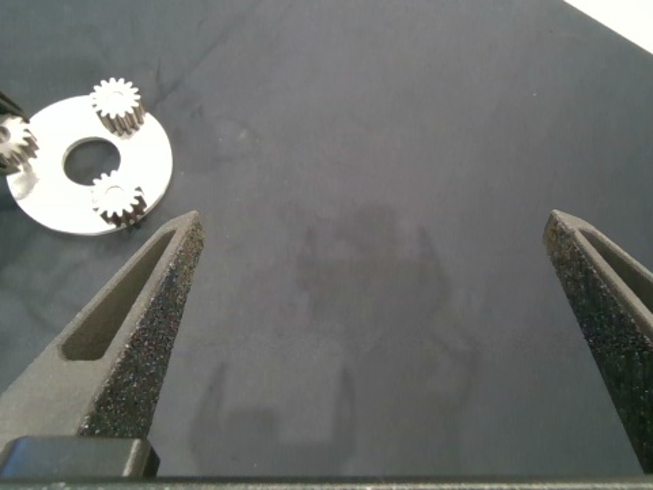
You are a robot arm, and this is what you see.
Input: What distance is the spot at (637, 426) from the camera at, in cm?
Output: The camera is 8.4 cm from the spot at (637, 426).
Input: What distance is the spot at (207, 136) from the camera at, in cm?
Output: The camera is 43.1 cm from the spot at (207, 136).
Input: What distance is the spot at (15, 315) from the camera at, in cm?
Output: The camera is 35.7 cm from the spot at (15, 315).
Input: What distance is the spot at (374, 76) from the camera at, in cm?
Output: The camera is 48.3 cm from the spot at (374, 76).
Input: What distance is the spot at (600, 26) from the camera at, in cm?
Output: The camera is 56.2 cm from the spot at (600, 26).
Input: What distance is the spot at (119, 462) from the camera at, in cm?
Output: The camera is 6.0 cm from the spot at (119, 462).
